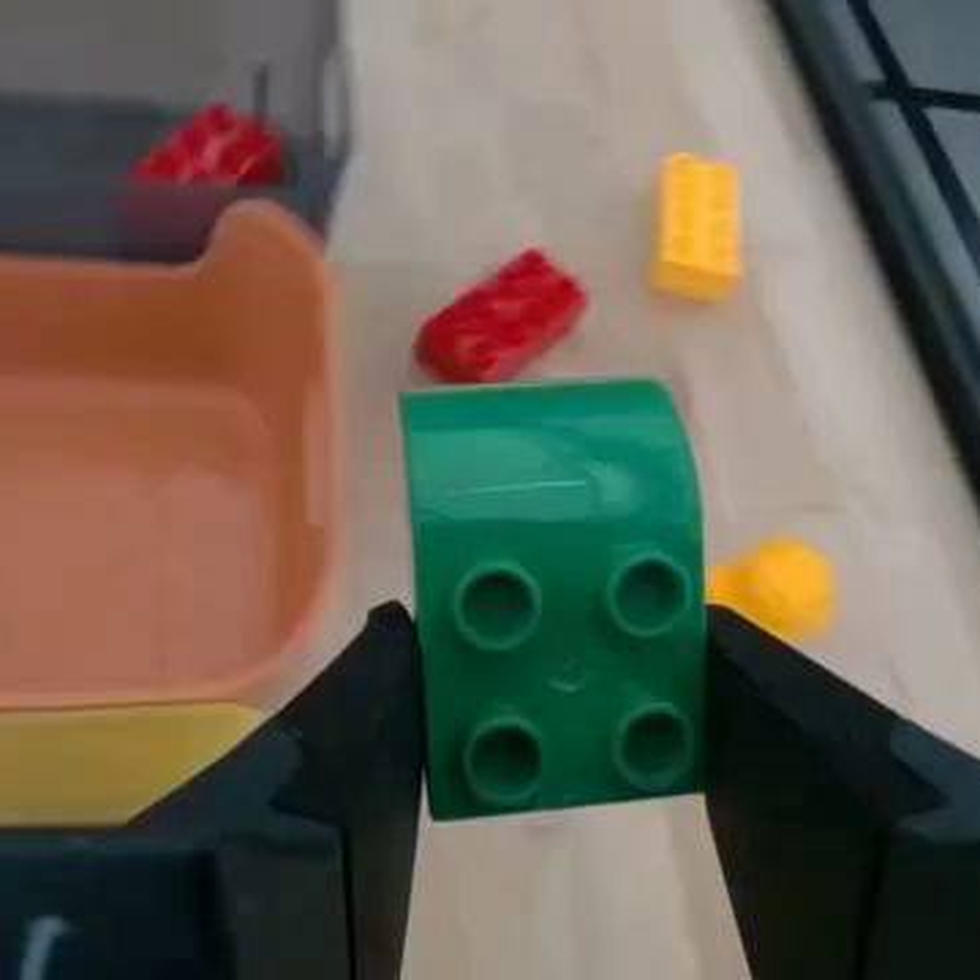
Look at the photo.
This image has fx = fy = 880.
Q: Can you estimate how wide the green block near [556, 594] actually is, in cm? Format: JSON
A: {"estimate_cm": 3.0}
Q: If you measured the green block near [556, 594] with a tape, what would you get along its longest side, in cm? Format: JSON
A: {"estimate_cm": 4.5}
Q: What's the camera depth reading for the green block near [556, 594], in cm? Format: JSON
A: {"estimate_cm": 8.9}
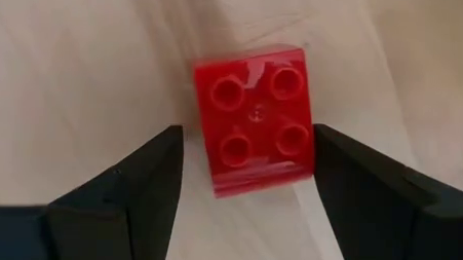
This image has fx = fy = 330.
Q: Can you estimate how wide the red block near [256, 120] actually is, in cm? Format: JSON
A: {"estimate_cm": 3.2}
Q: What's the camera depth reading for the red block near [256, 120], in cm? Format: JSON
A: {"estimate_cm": 9.5}
